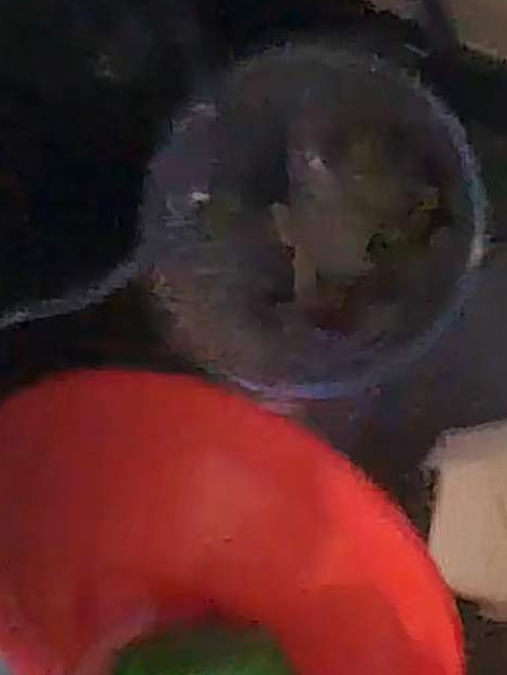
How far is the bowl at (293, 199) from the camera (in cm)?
59.8
